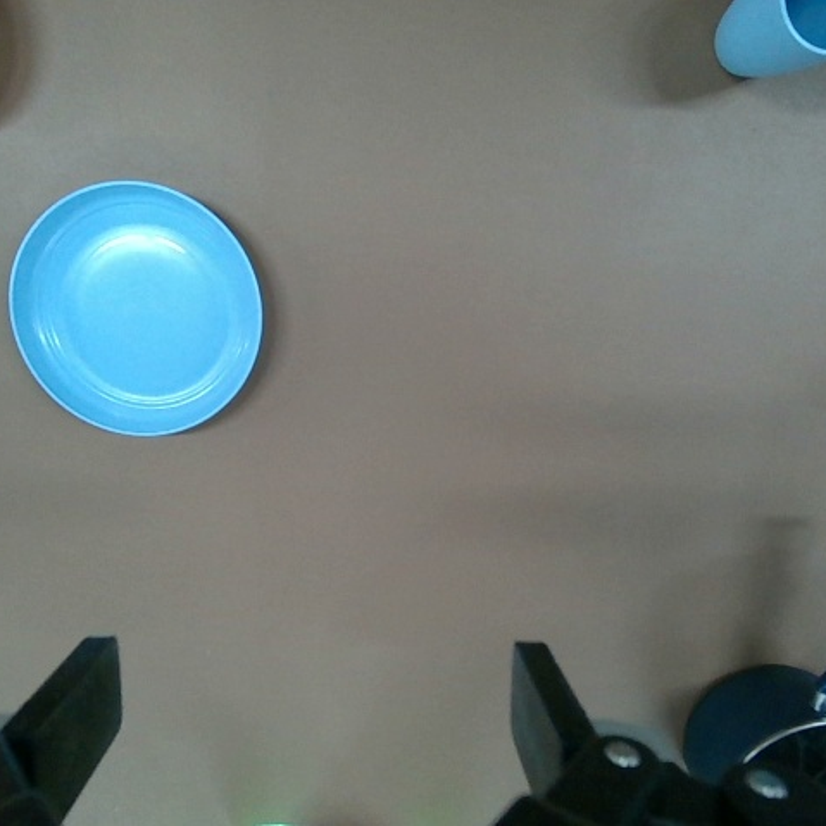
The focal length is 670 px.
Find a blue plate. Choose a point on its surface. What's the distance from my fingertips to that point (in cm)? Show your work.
Where the fingertips would meet: pixel (322, 657), depth: about 16.4 cm
Blue plate: pixel (133, 290), depth: about 53.2 cm
Ahead = object depth - fingertip depth = 53.2 - 16.4 = 36.8 cm
Right of the fingertips: about -17.5 cm
Down from the fingertips: about -15.9 cm
Total distance = sqrt(ahead^2 + right^2 + down^2) = sqrt(36.8^2 + (-17.5)^2 + (-15.9)^2) = 43.7 cm
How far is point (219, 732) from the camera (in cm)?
63.8
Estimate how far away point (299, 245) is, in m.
0.53
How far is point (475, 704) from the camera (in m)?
0.63
